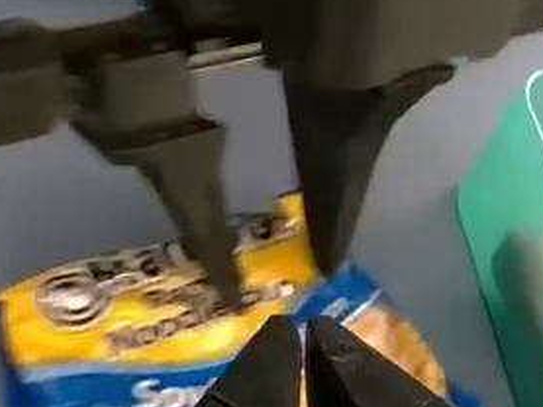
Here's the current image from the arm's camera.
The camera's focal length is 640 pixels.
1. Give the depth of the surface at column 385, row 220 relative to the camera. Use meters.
0.269 m
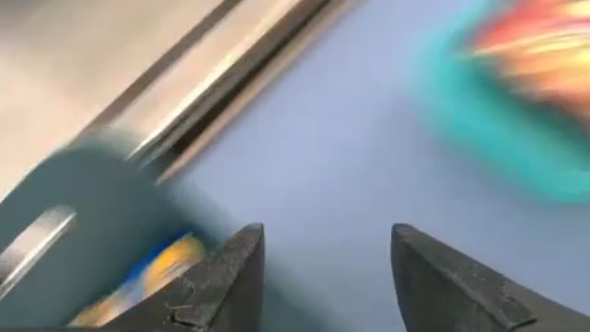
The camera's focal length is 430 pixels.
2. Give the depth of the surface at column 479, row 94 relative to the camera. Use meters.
0.279 m
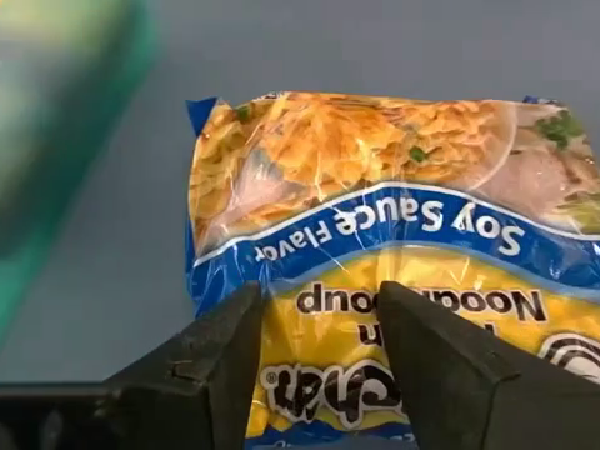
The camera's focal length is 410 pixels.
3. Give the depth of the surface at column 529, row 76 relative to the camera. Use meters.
0.164 m
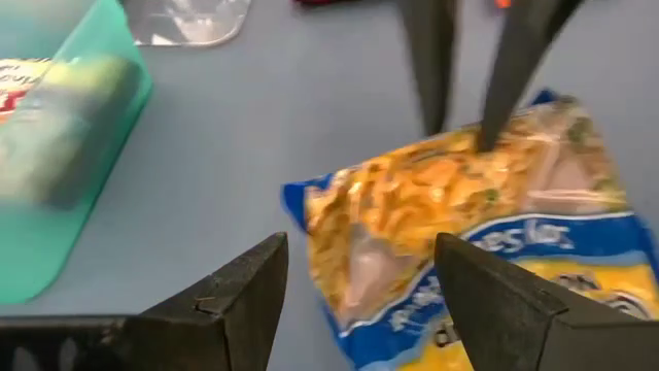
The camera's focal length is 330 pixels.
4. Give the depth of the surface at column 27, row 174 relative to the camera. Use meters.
0.156 m
